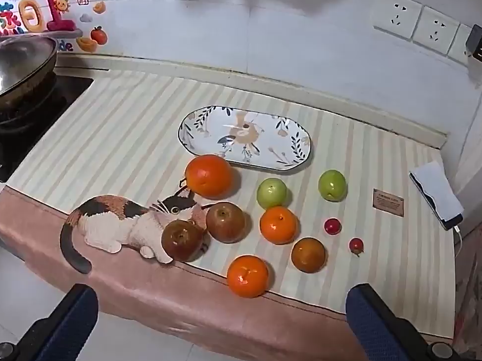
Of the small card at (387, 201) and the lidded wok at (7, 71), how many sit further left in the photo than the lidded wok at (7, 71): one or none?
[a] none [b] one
a
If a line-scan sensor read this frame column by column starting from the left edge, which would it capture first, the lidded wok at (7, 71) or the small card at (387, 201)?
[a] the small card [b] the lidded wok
b
